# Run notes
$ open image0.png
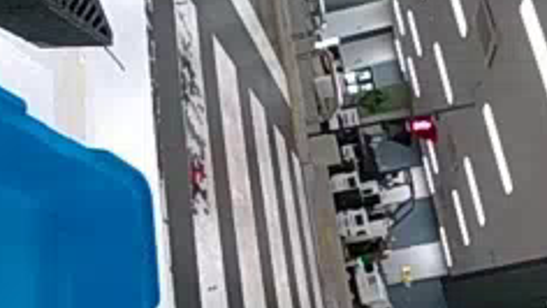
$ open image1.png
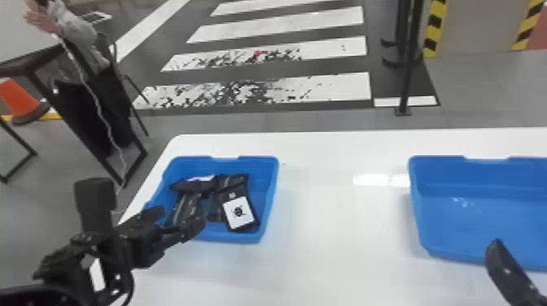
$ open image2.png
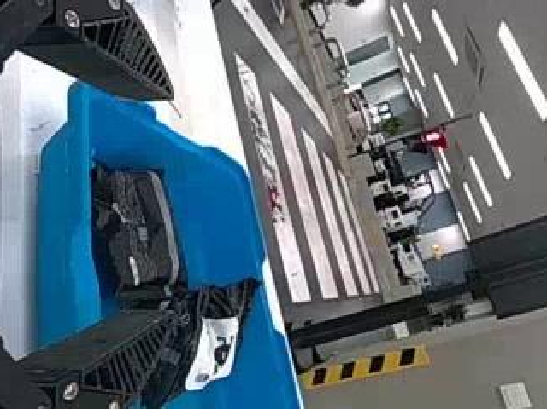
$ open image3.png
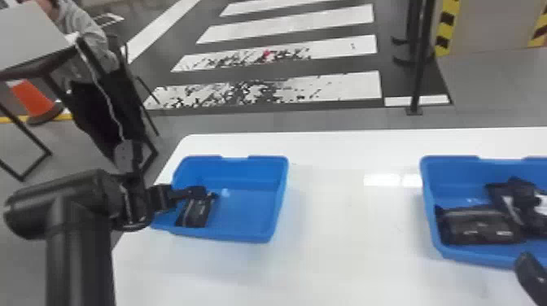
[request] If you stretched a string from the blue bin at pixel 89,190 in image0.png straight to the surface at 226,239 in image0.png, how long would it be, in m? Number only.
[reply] 2.90
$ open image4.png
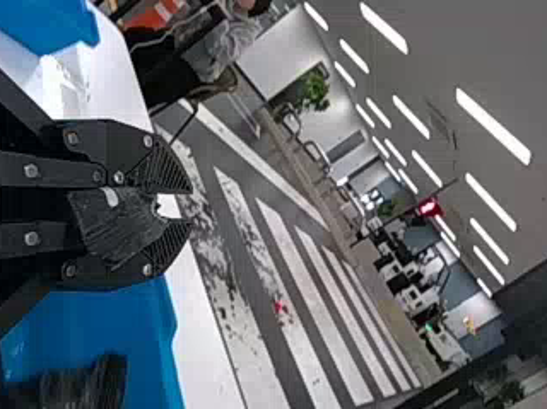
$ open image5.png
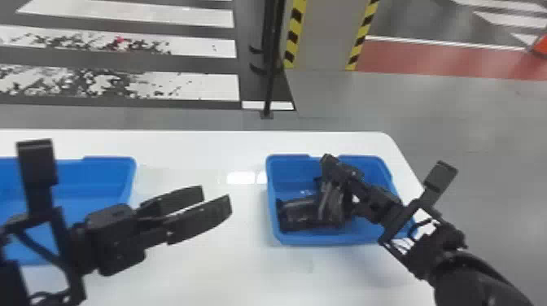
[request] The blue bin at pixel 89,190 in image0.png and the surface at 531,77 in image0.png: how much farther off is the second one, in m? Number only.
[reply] 4.44
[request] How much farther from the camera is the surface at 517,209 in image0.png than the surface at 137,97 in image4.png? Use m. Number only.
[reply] 5.34
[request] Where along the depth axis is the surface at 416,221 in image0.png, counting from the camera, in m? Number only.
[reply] 10.64
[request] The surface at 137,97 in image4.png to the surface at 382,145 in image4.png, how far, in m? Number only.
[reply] 8.02
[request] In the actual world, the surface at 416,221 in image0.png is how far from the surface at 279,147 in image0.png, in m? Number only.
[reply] 5.91
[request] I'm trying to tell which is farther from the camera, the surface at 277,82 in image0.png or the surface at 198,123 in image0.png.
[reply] surface at 277,82 in image0.png
